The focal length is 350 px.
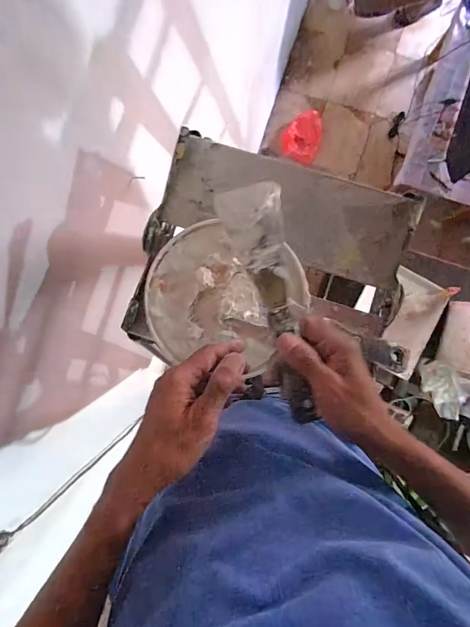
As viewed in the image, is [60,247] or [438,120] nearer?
[60,247]

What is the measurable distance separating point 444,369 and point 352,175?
142.2cm

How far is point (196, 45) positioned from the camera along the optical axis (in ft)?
2.30

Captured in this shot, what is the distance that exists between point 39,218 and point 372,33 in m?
2.51

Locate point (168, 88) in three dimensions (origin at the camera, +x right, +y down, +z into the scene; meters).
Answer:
(-0.121, -0.408, 0.626)

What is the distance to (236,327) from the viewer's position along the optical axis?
15.15 inches

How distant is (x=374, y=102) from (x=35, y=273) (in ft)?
7.99

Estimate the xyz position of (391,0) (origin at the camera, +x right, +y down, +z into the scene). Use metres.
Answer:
(0.882, -1.765, 1.952)

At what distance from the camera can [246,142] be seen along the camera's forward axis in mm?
1863

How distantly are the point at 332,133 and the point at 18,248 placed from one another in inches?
84.63

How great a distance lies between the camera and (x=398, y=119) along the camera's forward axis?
2.04 metres

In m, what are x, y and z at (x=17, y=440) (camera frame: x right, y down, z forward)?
(-0.317, 0.185, 0.505)

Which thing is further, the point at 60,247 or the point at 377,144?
the point at 377,144

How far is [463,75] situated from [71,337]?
2171 millimetres

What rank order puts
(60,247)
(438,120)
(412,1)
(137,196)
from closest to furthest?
(60,247), (137,196), (438,120), (412,1)

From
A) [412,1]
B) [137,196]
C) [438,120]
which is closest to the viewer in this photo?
[137,196]

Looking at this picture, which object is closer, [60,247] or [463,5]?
[60,247]

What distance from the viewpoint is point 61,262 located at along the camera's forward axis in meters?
0.48

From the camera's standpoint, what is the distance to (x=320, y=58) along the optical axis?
2126mm

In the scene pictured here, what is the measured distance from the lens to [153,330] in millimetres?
382

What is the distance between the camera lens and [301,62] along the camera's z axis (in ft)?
6.98

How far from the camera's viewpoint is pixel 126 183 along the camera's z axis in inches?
23.17

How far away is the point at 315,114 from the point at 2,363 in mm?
2186
